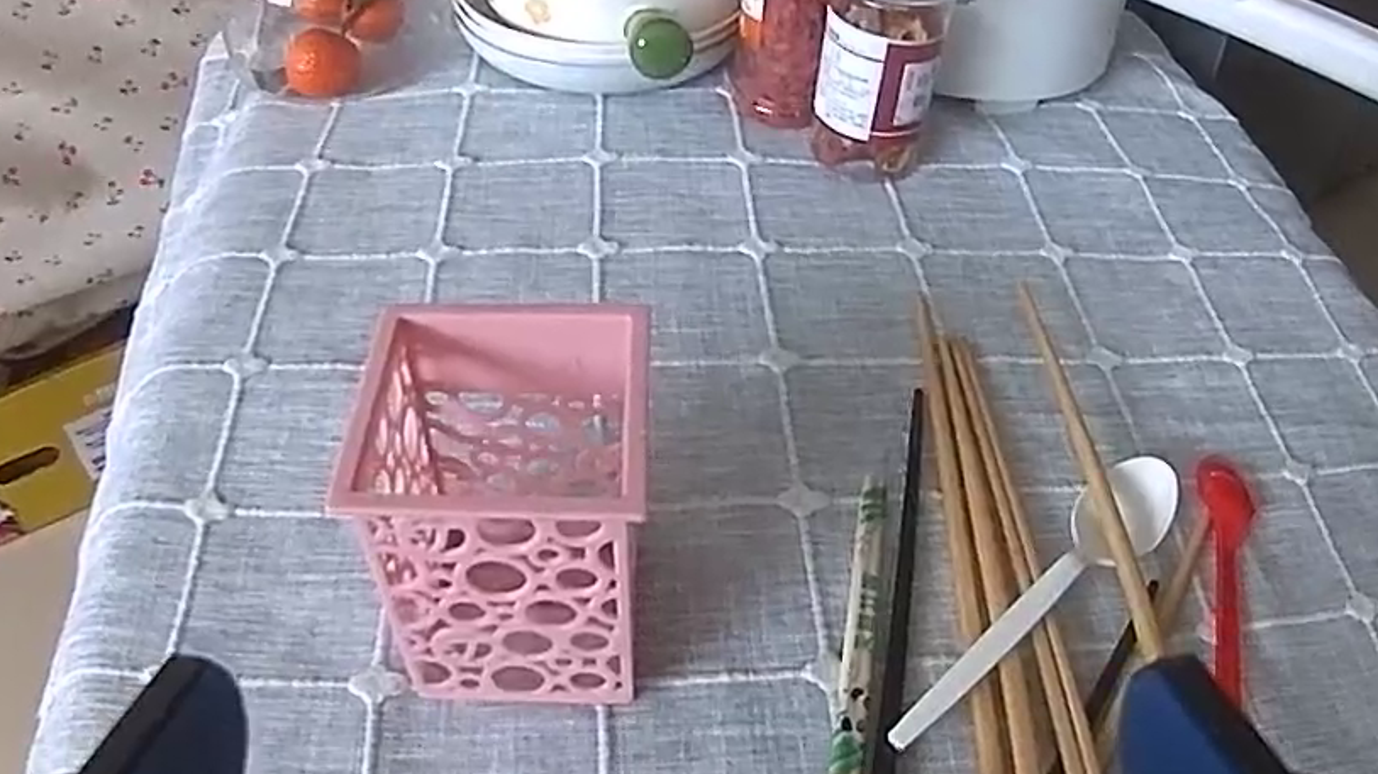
**Question:** To pick up the pink basket, how wide is it across (centimetres)? Just the number.
**Answer:** 7.6

**Question:** Along whichever side is longest, how long is the pink basket (centimetres)? Just the number.
**Answer:** 11.8

**Question:** depth check: the pink basket vs the bowl at pixel column 558, row 7, which is farther
**Answer:** bowl

